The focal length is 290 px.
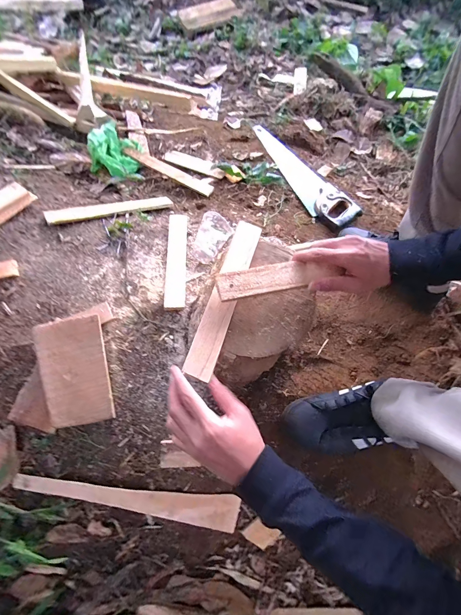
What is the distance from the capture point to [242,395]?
0.527 metres

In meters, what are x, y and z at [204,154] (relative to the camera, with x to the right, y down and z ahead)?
(-0.080, -0.477, 0.890)

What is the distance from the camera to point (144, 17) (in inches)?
59.47

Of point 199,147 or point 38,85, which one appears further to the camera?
point 38,85

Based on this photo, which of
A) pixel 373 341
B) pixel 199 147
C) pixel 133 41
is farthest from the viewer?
pixel 133 41

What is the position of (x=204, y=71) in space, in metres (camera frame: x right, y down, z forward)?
(-0.119, -1.093, 1.323)

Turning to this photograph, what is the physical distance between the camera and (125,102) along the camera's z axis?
40.42 inches

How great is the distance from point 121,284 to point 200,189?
40.0 centimetres

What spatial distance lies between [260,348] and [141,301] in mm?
272

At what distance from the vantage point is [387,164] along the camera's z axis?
947mm

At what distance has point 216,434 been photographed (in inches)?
12.71

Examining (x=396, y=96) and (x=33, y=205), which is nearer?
(x=33, y=205)

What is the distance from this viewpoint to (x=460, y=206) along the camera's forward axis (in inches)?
18.96

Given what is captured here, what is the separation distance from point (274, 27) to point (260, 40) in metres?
0.175

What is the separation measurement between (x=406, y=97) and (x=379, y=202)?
0.556m

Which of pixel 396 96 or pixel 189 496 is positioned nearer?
pixel 189 496

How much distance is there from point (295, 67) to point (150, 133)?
0.837 meters

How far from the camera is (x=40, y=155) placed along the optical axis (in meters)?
0.791

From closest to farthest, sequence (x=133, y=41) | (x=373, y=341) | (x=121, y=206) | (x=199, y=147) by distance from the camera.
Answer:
(x=373, y=341)
(x=121, y=206)
(x=199, y=147)
(x=133, y=41)

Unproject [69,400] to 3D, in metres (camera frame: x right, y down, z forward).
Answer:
(-0.282, 0.163, 0.498)

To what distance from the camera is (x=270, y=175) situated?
2.670 feet

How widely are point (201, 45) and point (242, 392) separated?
164.7 centimetres

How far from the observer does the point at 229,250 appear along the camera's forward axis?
0.434m
